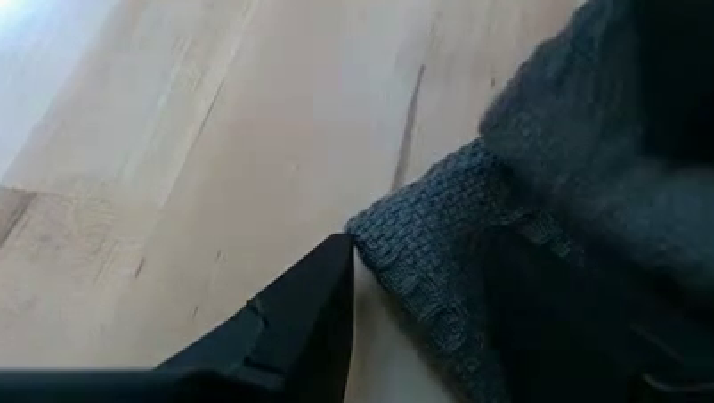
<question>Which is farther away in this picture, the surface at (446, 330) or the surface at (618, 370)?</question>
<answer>The surface at (446, 330)</answer>
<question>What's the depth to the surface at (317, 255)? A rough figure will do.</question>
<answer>Around 93 mm</answer>
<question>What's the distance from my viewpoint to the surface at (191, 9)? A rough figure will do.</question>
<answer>Around 133 mm</answer>
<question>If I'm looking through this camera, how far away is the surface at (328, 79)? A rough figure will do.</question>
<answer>Around 119 mm</answer>
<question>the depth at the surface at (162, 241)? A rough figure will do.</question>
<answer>Around 105 mm</answer>
